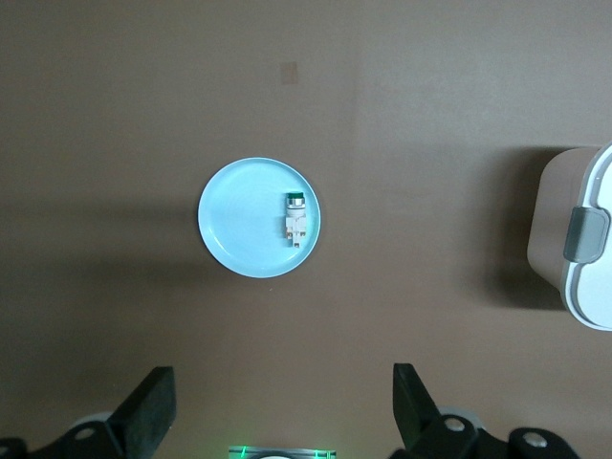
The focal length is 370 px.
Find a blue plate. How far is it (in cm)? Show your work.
Location: (241, 210)
Edge pixels: (198, 218), (319, 218)
Size in pixels = 319 − 198 = 121 px
Physical size ≈ 18.6 cm
Depth = focal length × physical size / size in pixels = 370 × 18.6 / 121 = 56.9 cm
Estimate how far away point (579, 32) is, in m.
0.509
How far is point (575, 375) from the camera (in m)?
0.627
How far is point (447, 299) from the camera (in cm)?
60.3
